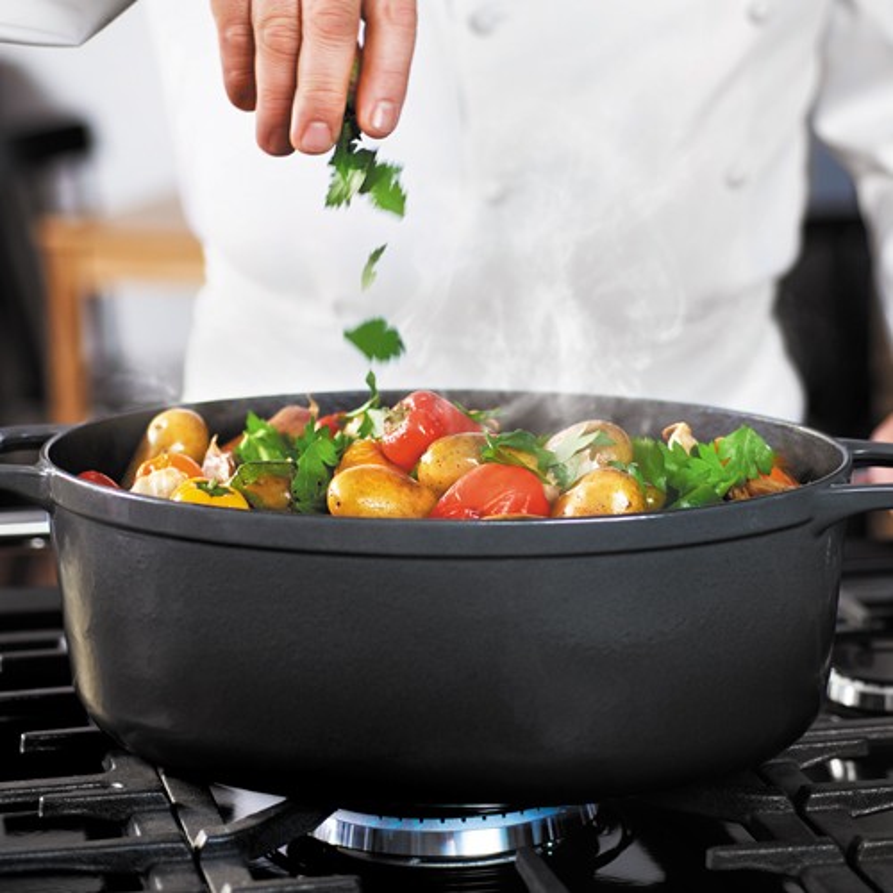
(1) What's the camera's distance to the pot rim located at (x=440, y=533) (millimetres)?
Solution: 839 mm
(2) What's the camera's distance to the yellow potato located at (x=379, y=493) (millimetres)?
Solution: 954 mm
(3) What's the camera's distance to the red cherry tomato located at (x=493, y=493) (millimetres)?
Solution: 951 mm
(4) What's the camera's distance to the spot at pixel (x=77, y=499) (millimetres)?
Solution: 899 mm
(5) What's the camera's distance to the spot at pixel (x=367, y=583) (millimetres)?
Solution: 852 mm
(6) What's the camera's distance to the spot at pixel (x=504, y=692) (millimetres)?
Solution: 860 mm
